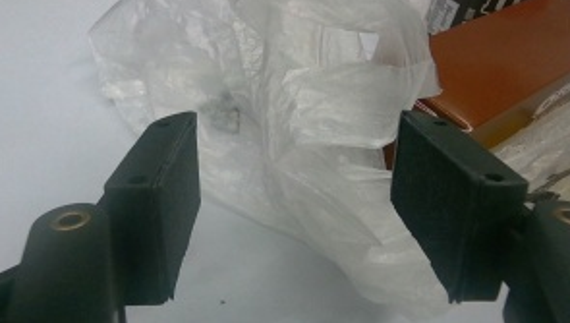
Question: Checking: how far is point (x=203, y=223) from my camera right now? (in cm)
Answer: 17.1 cm.

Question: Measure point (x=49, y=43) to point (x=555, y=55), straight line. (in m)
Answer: 0.267 m.

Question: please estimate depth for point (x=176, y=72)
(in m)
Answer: 0.201 m.

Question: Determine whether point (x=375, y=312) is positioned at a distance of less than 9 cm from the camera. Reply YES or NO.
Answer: NO.

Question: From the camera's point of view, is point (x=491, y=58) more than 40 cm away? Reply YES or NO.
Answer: NO.

